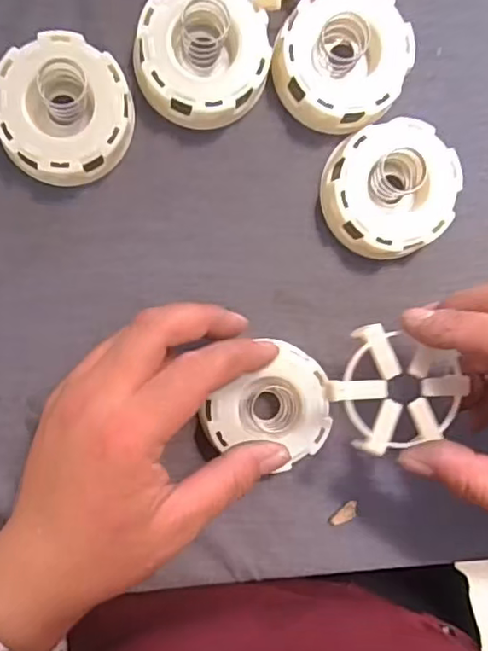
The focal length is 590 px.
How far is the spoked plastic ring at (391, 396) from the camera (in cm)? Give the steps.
Opposite edges: (328, 382), (447, 429)
Physical size: about 5.7 cm
Size in pixels = sqrt((447 - 328)^2 + (429 - 382)^2) = 128 px
Depth = focal length * physical size / size in pixels = 590 * 5.7 / 128 = 26.3 cm
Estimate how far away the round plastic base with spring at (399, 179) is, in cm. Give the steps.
Opposite edges: (319, 187), (462, 187)
Physical size: about 7.2 cm
Size in pixels = 462 - 319 = 143 px
Depth = focal length * physical size / size in pixels = 590 * 7.2 / 143 = 29.7 cm
